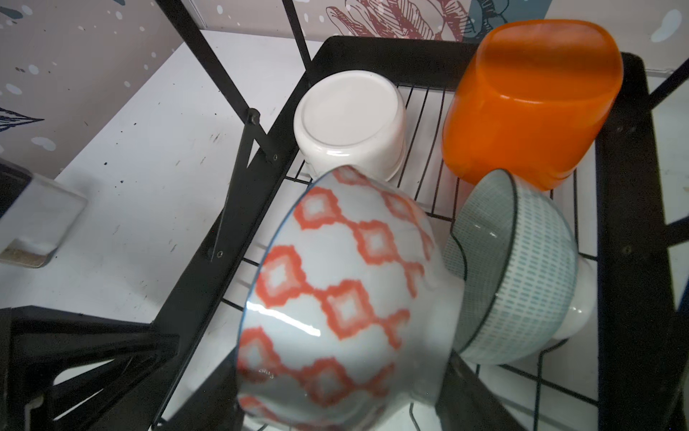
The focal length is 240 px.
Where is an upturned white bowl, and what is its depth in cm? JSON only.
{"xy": [350, 123], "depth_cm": 20.8}
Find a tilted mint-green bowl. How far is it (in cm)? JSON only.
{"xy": [522, 268], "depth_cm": 10.2}
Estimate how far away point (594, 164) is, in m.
0.209
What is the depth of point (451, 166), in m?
0.225
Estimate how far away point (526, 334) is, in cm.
10.8
